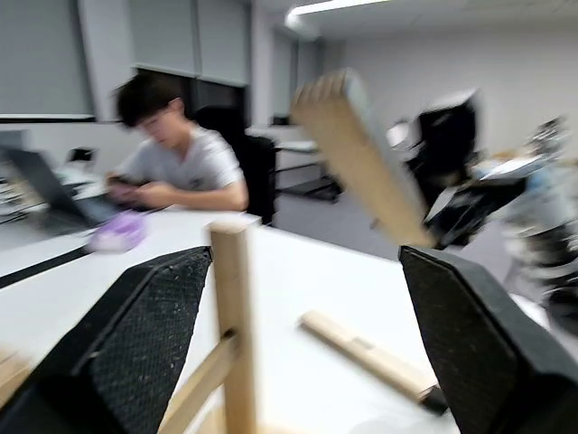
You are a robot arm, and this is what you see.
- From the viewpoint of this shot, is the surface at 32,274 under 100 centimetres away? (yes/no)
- yes
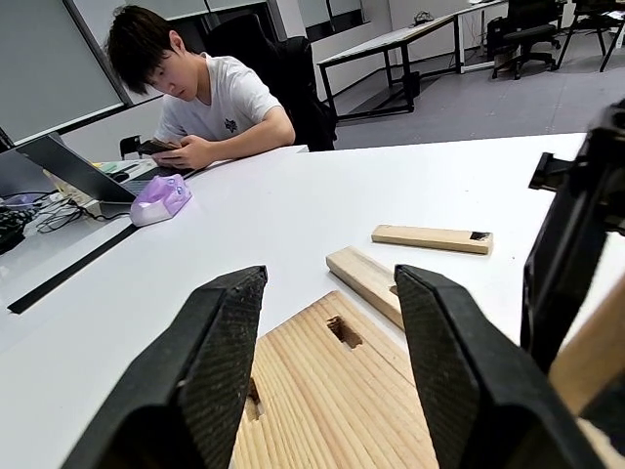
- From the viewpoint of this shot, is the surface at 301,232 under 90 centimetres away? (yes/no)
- yes
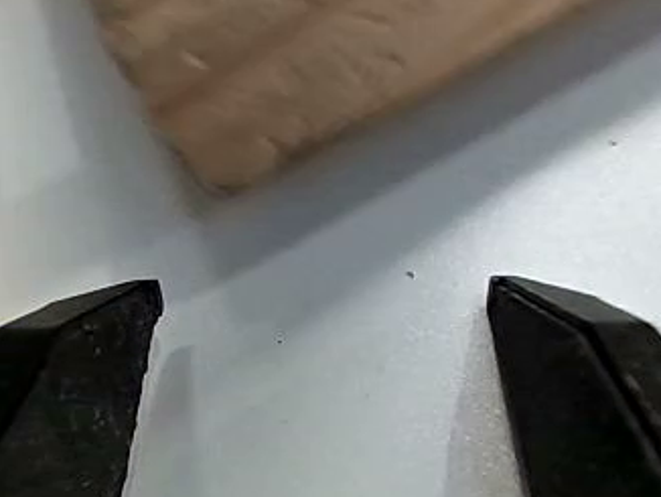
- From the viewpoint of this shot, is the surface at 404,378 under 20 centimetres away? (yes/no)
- yes
